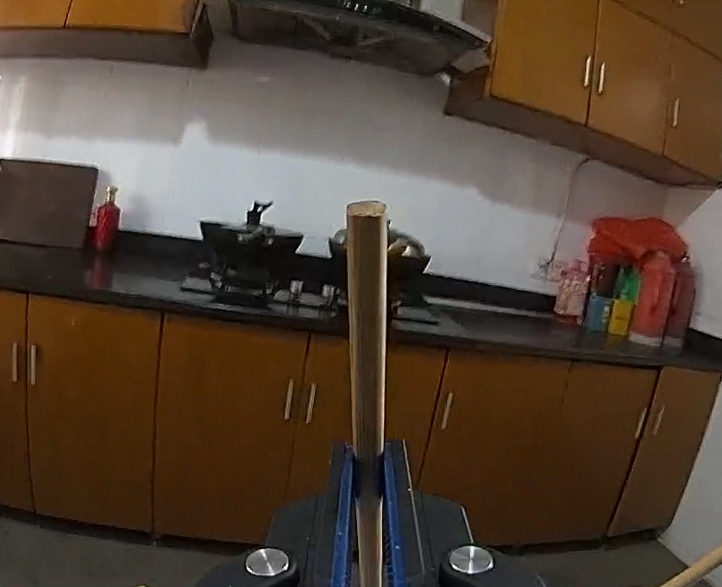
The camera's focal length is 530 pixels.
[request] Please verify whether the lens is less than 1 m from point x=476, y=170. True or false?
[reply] False
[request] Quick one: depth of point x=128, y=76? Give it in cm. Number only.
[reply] 166.7
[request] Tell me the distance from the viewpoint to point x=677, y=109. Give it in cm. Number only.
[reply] 169.1
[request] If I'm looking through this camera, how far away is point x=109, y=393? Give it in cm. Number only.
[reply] 126.9
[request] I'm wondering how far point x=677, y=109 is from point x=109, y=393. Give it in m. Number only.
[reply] 2.144
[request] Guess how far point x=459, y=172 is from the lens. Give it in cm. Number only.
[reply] 195.0
